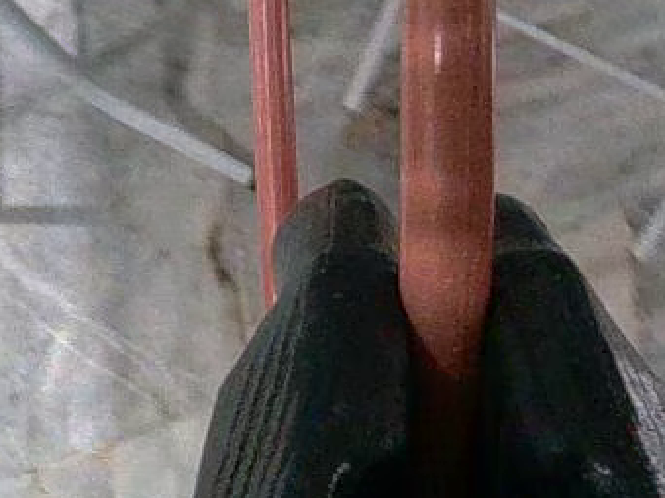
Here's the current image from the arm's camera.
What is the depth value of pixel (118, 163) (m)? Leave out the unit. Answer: 0.97
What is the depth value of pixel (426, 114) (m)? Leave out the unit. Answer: 0.06
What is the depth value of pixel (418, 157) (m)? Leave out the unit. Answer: 0.07
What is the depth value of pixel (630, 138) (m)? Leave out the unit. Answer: 1.09
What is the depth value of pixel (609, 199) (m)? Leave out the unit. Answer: 1.04
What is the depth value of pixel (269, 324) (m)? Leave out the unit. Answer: 0.07
